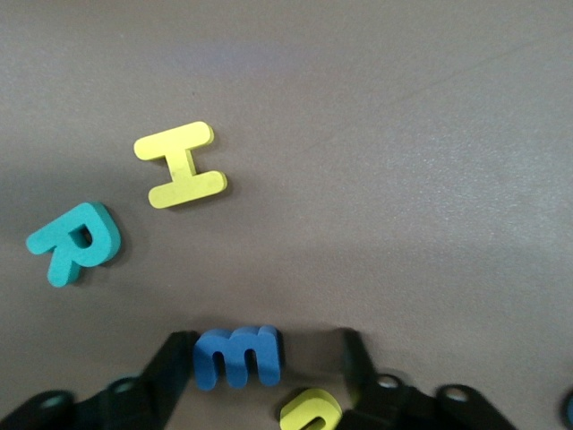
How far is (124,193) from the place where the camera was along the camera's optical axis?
0.149 m

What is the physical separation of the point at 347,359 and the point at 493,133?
0.111 metres

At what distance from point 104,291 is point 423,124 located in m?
0.155

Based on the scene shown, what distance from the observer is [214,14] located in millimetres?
142

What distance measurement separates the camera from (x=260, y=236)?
0.487 ft

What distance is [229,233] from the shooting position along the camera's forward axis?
0.488 ft

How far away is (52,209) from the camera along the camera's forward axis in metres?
0.150

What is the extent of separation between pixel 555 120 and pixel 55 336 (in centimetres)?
23.5

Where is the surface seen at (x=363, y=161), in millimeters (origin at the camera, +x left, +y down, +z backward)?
(-31, -23, -145)

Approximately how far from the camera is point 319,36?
142 mm

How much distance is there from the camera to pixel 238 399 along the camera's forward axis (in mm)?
155

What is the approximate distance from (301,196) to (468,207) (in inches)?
2.79

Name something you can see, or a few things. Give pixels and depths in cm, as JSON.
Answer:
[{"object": "yellow-green letter", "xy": [312, 412], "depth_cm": 14.7}]

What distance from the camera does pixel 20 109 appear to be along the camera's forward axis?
5.79 inches

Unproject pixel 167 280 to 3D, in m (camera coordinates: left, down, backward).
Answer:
(0.053, 0.028, -0.151)
